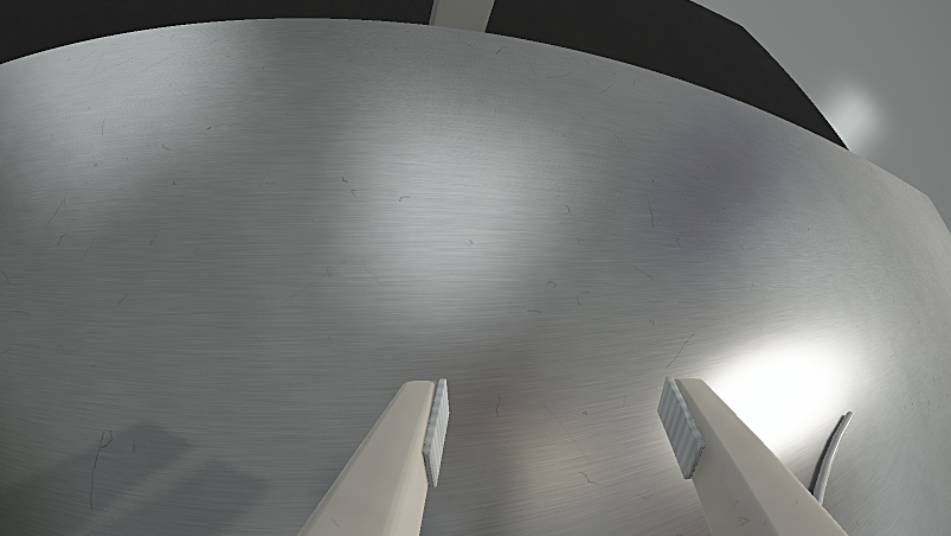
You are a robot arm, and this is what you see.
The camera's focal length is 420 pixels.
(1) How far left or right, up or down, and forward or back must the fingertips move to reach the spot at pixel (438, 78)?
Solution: left 48 mm, then up 68 mm, then forward 166 mm
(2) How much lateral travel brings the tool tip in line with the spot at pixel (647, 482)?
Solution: right 39 mm
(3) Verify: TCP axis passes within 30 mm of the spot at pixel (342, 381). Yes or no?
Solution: no
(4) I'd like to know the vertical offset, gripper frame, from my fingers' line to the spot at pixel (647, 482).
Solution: down 62 mm
